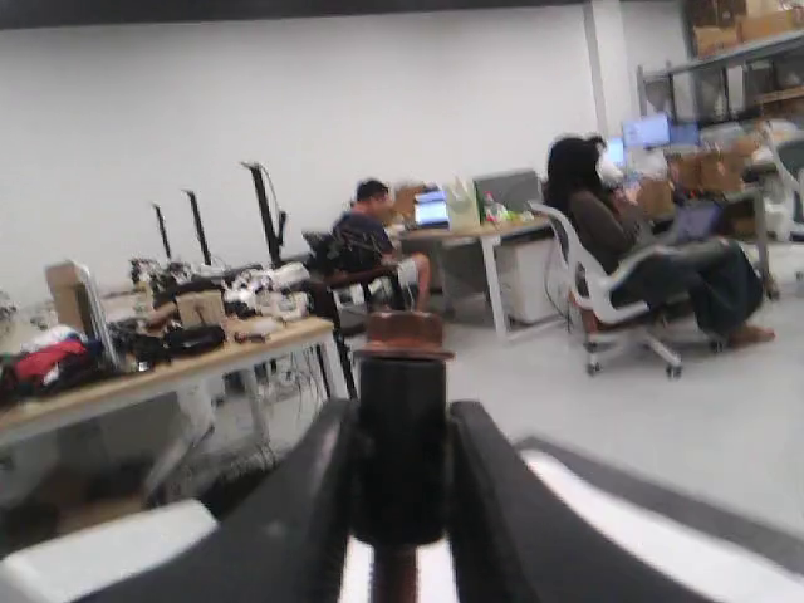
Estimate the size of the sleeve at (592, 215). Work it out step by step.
True size ≈ 34.8 cm
Edges: (573, 196), (627, 250)
Apparent size = √((627 - 573)² + (250 - 196)²) = 76 px
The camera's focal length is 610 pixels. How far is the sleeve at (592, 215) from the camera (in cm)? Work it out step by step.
Distance from the camera = focal length × true size / apparent size = 610 × 34.8 / 76 = 279.3 cm
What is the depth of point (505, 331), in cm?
369.2
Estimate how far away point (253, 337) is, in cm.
183.8
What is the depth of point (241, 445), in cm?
276.3
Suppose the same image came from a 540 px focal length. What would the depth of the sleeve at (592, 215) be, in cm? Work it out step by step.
Distance from the camera = focal length × true size / apparent size = 540 × 34.8 / 76 = 247.3 cm
